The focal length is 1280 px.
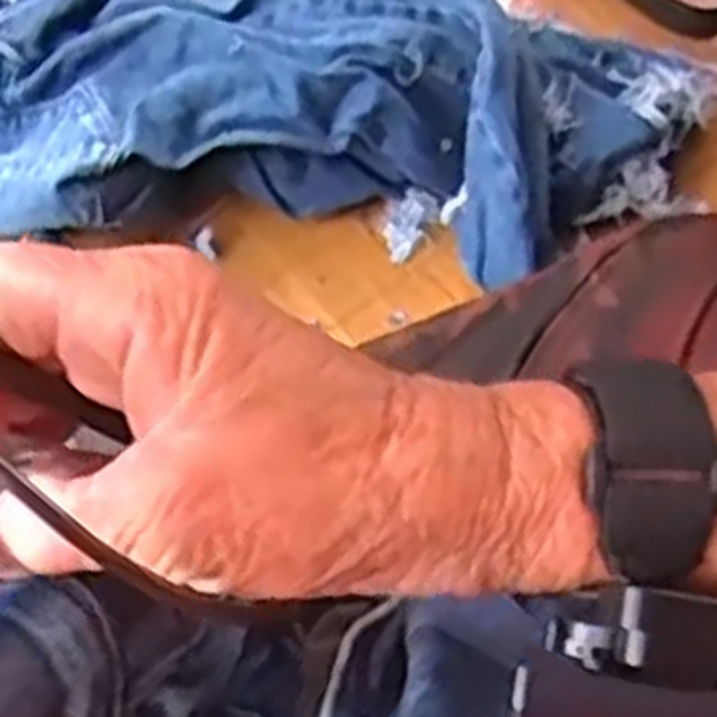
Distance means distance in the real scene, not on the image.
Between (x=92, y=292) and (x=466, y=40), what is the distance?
27.42 inches

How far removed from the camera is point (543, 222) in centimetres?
92.6

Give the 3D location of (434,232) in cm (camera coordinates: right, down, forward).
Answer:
(5.3, -8.9, 97.2)

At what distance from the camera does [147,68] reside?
91.5 centimetres

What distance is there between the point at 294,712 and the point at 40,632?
0.078 metres

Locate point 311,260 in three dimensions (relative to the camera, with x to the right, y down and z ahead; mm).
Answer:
(-35, -70, 955)

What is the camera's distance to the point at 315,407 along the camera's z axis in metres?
0.251

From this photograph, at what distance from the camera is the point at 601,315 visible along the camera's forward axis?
594 millimetres

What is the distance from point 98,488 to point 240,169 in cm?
71.4

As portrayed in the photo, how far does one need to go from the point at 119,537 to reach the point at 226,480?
24 millimetres

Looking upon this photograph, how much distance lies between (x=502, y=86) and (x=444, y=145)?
0.071m

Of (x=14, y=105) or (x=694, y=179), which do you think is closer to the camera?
(x=14, y=105)

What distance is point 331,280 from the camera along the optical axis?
3.135 ft

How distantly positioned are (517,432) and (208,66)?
67.0cm

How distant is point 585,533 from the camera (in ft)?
0.867

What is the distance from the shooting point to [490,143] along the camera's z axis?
0.893m

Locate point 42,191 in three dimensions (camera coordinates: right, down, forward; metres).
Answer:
(-0.207, -0.109, 0.843)

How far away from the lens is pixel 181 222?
945 mm

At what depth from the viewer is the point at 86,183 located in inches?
33.59
